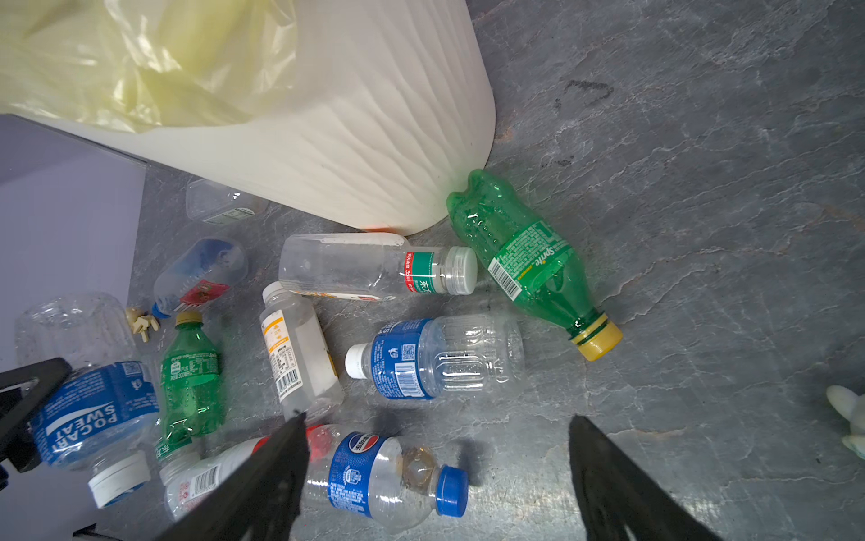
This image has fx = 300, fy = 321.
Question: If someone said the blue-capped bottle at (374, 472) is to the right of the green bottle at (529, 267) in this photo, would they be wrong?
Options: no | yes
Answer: yes

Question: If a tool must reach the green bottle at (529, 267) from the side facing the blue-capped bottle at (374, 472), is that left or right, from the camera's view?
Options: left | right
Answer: left

